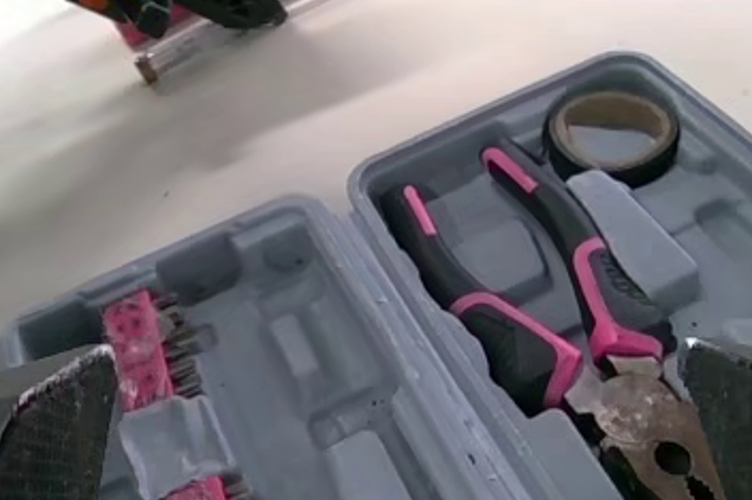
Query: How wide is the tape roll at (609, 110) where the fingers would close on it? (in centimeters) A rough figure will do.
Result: Approx. 4 cm
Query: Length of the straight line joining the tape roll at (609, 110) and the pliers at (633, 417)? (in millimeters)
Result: Approx. 125 mm
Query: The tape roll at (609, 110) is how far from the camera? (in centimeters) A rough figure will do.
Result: Approx. 29 cm
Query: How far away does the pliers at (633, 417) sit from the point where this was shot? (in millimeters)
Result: Approx. 212 mm
